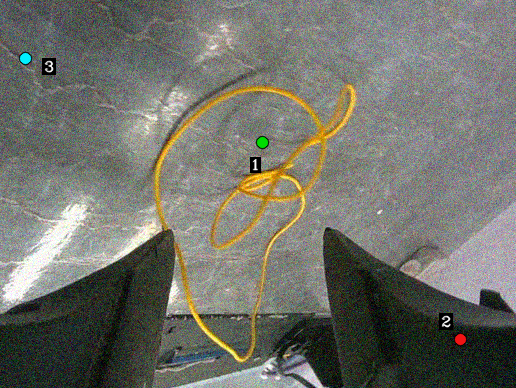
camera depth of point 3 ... 3.9in.
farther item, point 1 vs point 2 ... Point 1.
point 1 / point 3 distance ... 4.1in.
